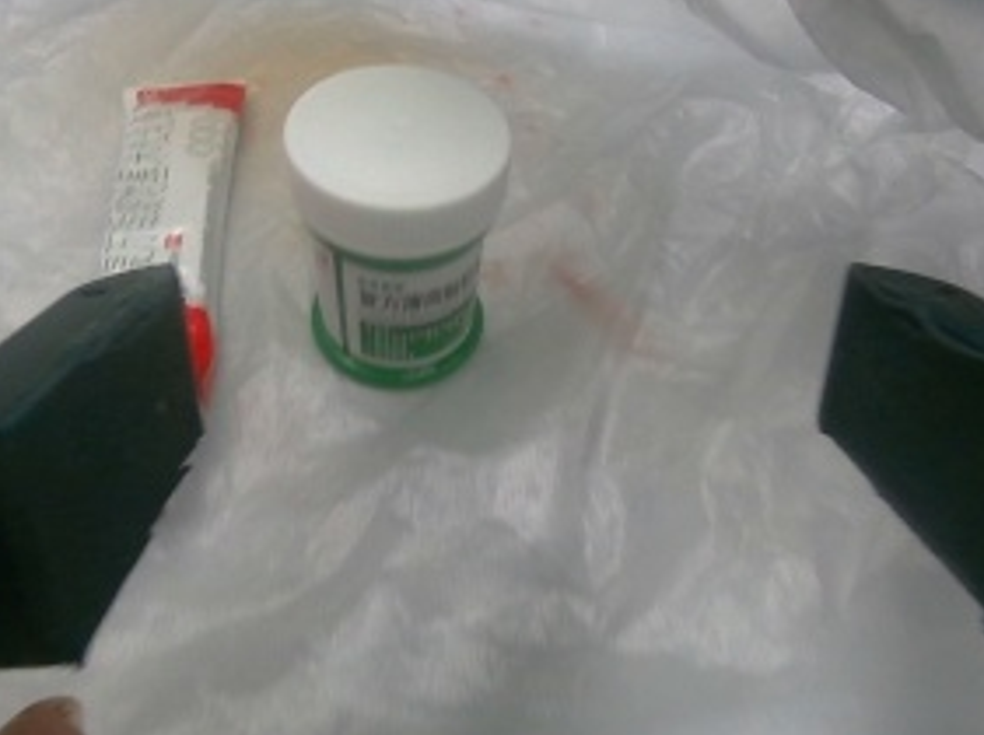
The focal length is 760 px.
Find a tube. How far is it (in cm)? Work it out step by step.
Position in the image: (166, 197)
Endpoints: (109, 228), (221, 241)
Size in pixels = sqrt((221 - 109)**2 + (241 - 228)**2) = 113 px
Real size ~ 2.5 cm
Depth = focal length * real size / size in pixels = 760 * 2.5 / 113 = 16.8 cm
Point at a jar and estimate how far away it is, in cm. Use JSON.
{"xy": [400, 225], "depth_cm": 12.8}
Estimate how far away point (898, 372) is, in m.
0.083
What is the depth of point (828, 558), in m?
0.150
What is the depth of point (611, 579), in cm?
14.4
